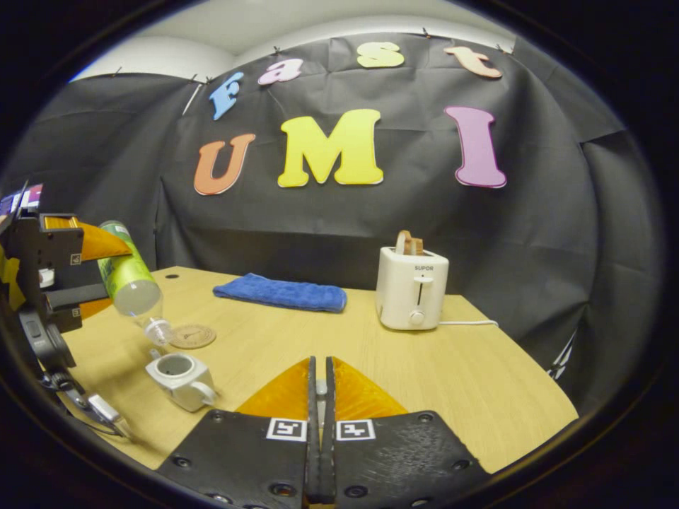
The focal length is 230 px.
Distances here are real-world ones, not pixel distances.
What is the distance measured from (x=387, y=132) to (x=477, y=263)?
1.700 feet

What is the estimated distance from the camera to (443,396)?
0.718ft

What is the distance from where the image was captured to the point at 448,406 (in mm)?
197

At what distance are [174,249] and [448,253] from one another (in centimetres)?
114.1

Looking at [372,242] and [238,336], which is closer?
[238,336]

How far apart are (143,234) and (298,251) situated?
0.818 meters

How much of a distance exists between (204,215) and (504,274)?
1110mm

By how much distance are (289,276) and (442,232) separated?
50.6cm

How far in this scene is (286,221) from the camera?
2.355 feet

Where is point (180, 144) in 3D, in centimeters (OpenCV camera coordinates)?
(-81.9, -67.0, 83.1)

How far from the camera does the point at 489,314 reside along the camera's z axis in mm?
584

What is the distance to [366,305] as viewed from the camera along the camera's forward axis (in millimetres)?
576

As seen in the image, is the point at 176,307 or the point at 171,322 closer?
the point at 171,322

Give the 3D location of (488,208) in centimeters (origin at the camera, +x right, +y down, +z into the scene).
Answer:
(42.7, -14.9, 53.2)

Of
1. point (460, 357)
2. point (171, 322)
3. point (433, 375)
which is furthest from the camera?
point (171, 322)

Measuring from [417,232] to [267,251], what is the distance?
19.19 inches

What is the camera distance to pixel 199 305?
474 millimetres

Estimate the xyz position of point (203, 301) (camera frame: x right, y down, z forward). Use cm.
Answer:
(-35.2, 13.8, 49.8)

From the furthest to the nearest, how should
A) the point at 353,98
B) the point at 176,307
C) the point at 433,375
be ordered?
the point at 353,98, the point at 176,307, the point at 433,375

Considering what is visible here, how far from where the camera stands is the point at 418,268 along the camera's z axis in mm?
403

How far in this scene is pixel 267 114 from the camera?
72.5 cm

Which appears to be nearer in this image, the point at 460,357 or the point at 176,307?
the point at 460,357

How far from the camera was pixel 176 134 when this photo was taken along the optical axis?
2.731ft
